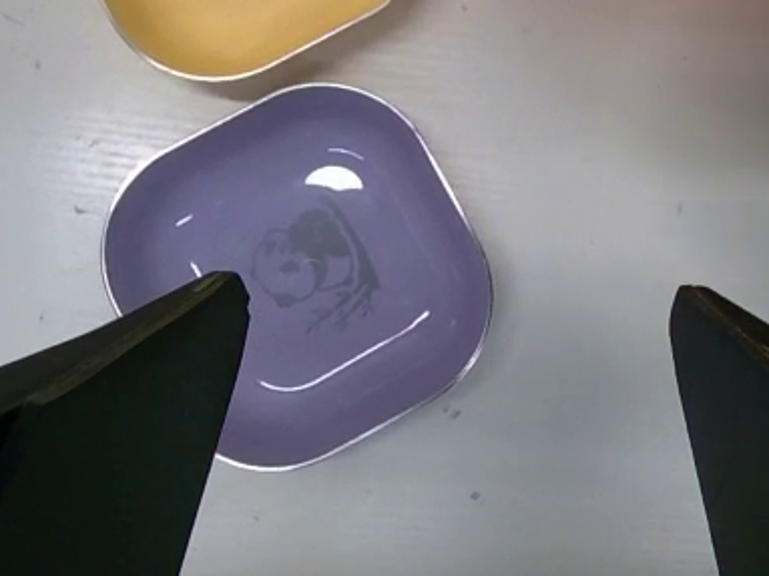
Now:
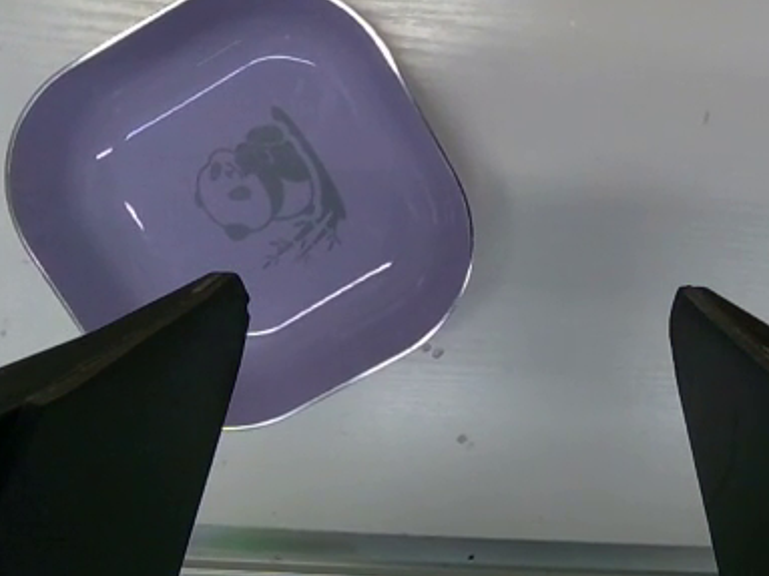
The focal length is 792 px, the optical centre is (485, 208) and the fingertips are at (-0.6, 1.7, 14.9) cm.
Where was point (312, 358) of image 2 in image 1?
[344, 411]
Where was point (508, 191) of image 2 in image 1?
[517, 270]
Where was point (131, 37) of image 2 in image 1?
[214, 130]
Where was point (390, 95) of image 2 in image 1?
[425, 182]
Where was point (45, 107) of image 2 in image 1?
[135, 187]
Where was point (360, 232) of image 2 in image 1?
[390, 301]
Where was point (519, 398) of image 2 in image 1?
[526, 457]
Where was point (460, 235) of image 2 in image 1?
[481, 295]
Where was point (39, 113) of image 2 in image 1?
[129, 192]
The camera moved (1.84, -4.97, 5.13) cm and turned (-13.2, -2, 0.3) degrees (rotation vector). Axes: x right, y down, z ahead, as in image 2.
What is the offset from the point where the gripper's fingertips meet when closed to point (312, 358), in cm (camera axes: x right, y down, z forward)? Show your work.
Same point in image 1: (344, 411)
Lens distortion: small
Corrected for the turn = (344, 411) rotated by (13.2, 2, -0.3) degrees = (377, 224)
Disparity in y = 224 - 358 = -134 px
Pixels from centre = 224 - 208 = 16 px
Depth = (focal length * move down - pixels from centre * move ahead) / disparity = (792 * (-4.97) - 16 * 5.13) / (-134) = (-3936.24 - 82.08) / (-134) = -4018.32 / (-134) = 30.0 cm
Right of the camera = (x - centre x) * depth / focal length = (312 - 485) * 30.0 / 792 = -6.6 cm
Down from the camera = (y - centre y) * depth / focal length = (358 - 208) * 30.0 / 792 = 5.7 cm
Offset = (right, down, depth) - fingertips = (-6.6, 5.7, 30.0) - (-0.6, 1.7, 14.9) = (-6.0, 4.0, 15.1) cm
Between the fingers? no
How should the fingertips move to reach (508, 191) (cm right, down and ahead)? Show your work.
Same point in image 1: (517, 270)
Lens distortion: small
Corrected for the turn = (517, 270) rotated by (13.2, 2, -0.3) degrees = (545, 86)
Disparity in y = 86 - 191 = -105 px
Pixels from centre = 86 - 208 = -122 px
Depth = (focal length * move down - pixels from centre * move ahead) / disparity = (792 * (-4.97) - (-122) * 5.13) / (-105) = (-3936.24 - (-625.86)) / (-105) = -3310.38 / (-105) = 31.5 cm
Right of the camera = (x - centre x) * depth / focal length = (508 - 485) * 31.5 / 792 = 0.9 cm
Down from the camera = (y - centre y) * depth / focal length = (191 - 208) * 31.5 / 792 = -0.7 cm
Offset = (right, down, depth) - fingertips = (0.9, -0.7, 31.5) - (-0.6, 1.7, 14.9) = (1.5, -2.4, 16.6) cm
Between the fingers? no
